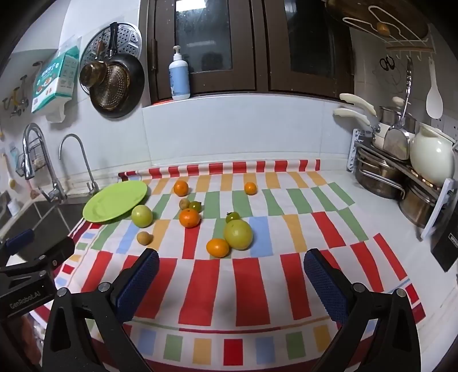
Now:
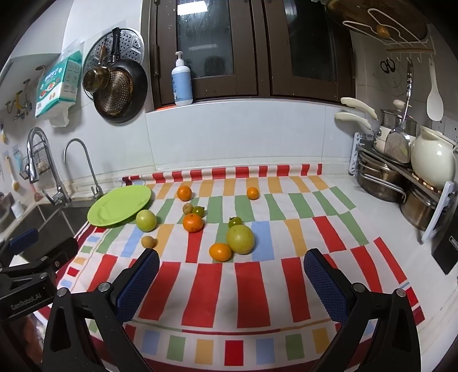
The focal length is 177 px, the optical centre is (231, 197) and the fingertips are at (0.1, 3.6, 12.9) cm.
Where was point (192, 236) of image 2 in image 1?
[189, 231]
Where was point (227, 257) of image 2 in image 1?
[225, 253]
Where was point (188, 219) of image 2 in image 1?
[184, 214]
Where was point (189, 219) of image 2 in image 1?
[186, 214]
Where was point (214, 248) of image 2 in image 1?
[211, 243]
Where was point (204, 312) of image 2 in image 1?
[201, 310]
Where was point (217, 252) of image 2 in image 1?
[215, 248]
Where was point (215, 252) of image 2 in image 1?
[212, 248]
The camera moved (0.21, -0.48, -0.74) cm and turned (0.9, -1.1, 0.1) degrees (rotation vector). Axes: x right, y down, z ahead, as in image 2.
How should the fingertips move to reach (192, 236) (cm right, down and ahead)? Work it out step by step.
Match in image 1: (189, 231)
Lens distortion: small
Corrected for the turn = (189, 231) rotated by (-0.9, 1.1, -0.1) degrees = (193, 234)
Parallax in y = 234 − 236 = -2 px, too small to triangulate
Depth by eye ≈ 35.1 cm
Right of the camera ≈ -8.0 cm
Down from the camera ≈ 8.0 cm
From the fingertips = (right, down, depth) − fingertips = (-8.0, 8.0, 35.1) − (0.1, 3.6, 12.9) = (-8.1, 4.4, 22.2) cm
Between the fingers? no
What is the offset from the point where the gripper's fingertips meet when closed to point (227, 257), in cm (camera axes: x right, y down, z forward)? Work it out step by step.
Match in image 1: (225, 253)
Lens distortion: small
Corrected for the turn = (225, 253) rotated by (-0.9, 1.1, -0.1) degrees = (228, 256)
Parallax in x = 228 − 227 = 1 px, too small to triangulate
Depth by eye ≈ 28.1 cm
Right of the camera ≈ -0.7 cm
Down from the camera ≈ 10.0 cm
From the fingertips = (right, down, depth) − fingertips = (-0.7, 10.0, 28.1) − (0.1, 3.6, 12.9) = (-0.8, 6.4, 15.2) cm
Between the fingers? no
